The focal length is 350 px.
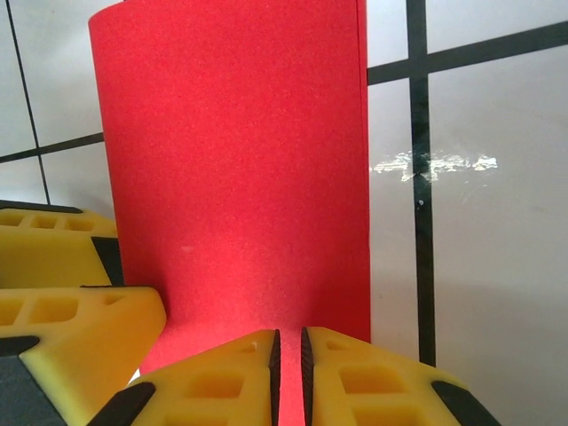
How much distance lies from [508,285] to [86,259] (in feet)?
0.443

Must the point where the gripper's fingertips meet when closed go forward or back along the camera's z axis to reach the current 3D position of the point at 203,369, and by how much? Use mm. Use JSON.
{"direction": "back", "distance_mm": 23}

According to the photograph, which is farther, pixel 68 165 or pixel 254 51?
pixel 68 165

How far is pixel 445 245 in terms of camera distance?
0.079m

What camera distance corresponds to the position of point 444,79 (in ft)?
0.239

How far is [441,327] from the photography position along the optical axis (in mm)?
83

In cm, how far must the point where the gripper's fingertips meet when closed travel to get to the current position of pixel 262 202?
4.0

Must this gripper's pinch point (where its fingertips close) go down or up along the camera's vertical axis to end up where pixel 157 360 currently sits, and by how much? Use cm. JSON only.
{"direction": "down", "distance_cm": 1.8}

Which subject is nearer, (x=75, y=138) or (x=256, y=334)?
(x=256, y=334)

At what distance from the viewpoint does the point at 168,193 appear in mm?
112

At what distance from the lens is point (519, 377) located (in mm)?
75

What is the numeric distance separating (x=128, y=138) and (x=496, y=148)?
104mm

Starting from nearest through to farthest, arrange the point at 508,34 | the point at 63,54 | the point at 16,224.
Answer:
the point at 508,34
the point at 16,224
the point at 63,54

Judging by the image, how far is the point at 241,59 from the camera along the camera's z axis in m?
0.093

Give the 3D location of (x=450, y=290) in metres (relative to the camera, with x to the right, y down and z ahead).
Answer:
(0.038, 0.017, 0.080)

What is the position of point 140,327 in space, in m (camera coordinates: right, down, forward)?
(-0.044, 0.034, 0.107)

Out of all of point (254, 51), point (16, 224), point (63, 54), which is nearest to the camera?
point (254, 51)

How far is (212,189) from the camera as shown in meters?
0.105

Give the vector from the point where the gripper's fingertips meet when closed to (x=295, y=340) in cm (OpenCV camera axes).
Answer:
(0.2, 0.3, 1.2)

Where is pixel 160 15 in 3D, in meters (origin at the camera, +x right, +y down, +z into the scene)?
(-0.035, -0.057, 0.099)

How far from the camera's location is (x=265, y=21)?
0.288ft

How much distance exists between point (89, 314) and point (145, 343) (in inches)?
0.88

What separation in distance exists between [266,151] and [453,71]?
48mm

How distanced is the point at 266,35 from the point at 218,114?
0.024 m

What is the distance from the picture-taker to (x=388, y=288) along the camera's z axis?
0.290 feet
